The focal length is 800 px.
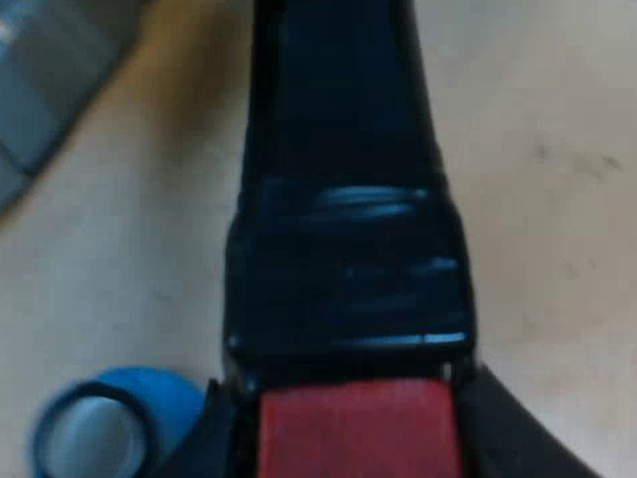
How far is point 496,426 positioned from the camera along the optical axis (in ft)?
0.30

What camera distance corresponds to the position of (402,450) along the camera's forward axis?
8.8 centimetres

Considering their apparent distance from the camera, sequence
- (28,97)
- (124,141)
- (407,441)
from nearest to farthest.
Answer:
(407,441) → (28,97) → (124,141)

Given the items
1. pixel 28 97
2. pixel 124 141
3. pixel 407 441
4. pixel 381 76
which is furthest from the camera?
pixel 124 141

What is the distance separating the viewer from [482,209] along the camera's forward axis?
253 mm

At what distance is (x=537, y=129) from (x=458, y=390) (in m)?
0.18

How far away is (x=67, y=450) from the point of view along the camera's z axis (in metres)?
0.15

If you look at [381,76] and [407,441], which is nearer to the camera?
[407,441]

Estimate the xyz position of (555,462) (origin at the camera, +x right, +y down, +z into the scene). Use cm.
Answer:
(2.5, 2.3, 8.5)

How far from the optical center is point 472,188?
25.5cm

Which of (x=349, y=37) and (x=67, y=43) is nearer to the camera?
(x=349, y=37)

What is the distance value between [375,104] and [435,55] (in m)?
0.17

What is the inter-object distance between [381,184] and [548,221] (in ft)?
0.54

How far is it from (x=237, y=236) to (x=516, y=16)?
8.23 inches

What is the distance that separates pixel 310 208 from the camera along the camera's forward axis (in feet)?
0.33

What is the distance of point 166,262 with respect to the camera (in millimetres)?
236

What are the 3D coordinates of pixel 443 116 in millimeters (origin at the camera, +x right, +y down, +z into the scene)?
(41, -40, 263)

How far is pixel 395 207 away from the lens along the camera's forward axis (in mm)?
101

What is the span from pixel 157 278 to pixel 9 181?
48mm

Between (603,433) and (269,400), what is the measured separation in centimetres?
17.2

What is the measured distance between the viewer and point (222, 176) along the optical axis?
247 mm

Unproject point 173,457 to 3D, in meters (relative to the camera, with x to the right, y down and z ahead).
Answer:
(-0.016, 0.024, 0.088)

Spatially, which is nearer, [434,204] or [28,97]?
[434,204]
